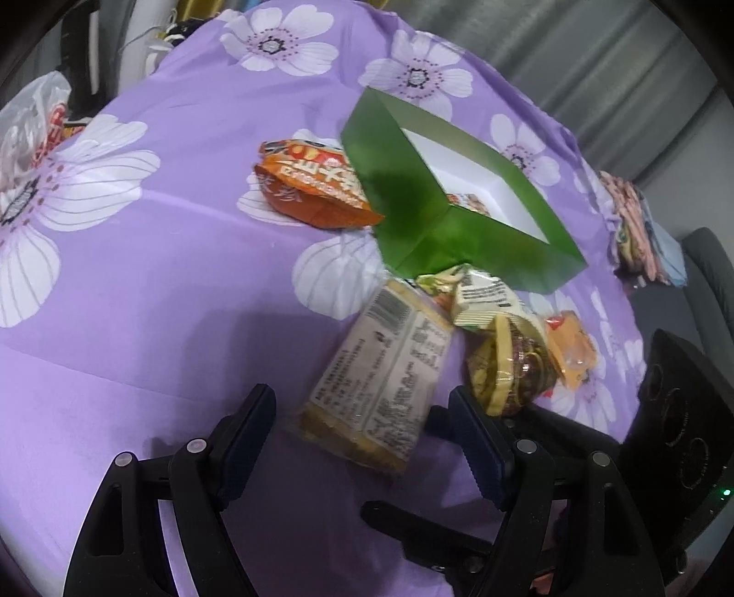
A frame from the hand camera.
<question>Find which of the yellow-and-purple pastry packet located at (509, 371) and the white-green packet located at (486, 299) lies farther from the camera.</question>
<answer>The white-green packet.</answer>
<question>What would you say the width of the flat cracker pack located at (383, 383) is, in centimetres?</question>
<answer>5.3 centimetres or so.</answer>
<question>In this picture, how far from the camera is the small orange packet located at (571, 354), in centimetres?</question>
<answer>The small orange packet located at (571, 354) sits about 22.9 centimetres away.</answer>
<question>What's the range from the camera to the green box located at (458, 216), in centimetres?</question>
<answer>About 15.0 centimetres.</answer>
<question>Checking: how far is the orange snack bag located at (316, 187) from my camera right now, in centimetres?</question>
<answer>It's 14.8 centimetres away.</answer>
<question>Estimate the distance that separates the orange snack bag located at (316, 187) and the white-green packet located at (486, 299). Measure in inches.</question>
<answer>Roughly 4.9 inches.</answer>
